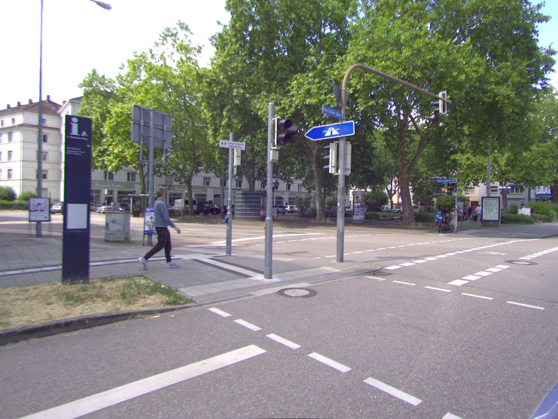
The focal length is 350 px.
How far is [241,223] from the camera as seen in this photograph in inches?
1213

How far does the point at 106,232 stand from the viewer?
12216 millimetres

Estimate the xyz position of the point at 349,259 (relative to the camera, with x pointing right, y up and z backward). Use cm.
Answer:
(194, -133, -947)

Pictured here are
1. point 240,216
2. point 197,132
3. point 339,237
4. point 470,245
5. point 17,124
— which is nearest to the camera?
point 470,245

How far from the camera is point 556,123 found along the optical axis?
49.1 m

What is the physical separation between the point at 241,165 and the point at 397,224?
109 feet

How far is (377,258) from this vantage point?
10.0 m

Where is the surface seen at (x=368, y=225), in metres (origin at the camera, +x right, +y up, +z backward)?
(7.28, -1.21, -27.82)

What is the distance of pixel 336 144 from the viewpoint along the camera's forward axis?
29.1 metres

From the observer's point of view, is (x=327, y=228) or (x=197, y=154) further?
(x=197, y=154)

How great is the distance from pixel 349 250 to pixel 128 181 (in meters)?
60.8

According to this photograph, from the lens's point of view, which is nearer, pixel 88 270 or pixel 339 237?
pixel 88 270

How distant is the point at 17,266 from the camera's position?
7.74 m

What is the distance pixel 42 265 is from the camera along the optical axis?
7912mm

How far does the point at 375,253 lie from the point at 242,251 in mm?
4289

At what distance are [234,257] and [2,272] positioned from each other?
500 cm

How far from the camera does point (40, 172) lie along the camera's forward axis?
6014cm

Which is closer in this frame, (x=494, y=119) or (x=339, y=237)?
(x=339, y=237)

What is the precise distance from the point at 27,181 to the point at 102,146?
92.2 feet

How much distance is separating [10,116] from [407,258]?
72380 mm

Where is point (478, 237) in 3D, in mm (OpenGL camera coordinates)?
(10161, -1370, -17187)

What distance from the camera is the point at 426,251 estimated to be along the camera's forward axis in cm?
1150

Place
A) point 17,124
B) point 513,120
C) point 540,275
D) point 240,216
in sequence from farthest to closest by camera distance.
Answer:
point 17,124 > point 240,216 > point 513,120 > point 540,275
